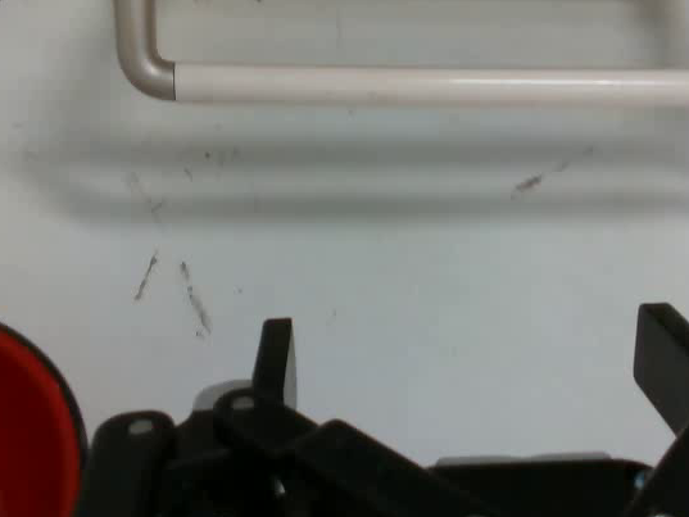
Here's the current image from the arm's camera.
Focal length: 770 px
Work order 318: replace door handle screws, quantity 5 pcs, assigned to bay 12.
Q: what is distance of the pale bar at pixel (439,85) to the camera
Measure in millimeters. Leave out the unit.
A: 309
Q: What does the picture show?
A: A black gripper is in front of a scuffed white surface with a pale bar handle, and a round red object with a dark rim is at the left edge.
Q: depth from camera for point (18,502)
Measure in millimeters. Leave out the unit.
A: 301
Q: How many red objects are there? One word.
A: One
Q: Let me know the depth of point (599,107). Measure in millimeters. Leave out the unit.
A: 318
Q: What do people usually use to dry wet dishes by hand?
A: A dish towel
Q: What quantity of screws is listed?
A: The work order lists 5 pcs.
